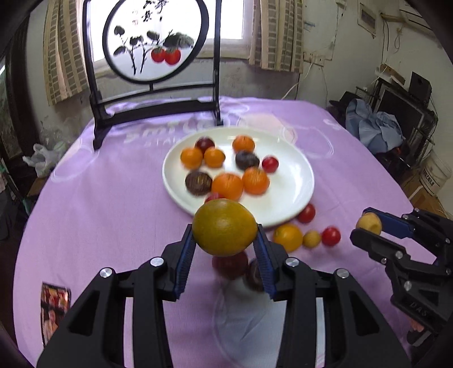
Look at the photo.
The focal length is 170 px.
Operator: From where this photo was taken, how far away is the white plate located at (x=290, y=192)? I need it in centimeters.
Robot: Around 27.8 cm.
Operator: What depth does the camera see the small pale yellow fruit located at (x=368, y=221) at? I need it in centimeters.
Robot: Around 10.7 cm.
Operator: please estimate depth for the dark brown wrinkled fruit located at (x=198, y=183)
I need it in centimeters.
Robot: Around 25.7 cm.
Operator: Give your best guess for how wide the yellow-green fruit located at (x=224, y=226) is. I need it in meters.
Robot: Around 0.037 m.
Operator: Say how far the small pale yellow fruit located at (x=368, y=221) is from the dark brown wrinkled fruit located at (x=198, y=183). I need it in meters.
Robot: Around 0.222 m.
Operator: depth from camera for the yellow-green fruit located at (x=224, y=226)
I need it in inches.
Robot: Around 3.8 in.
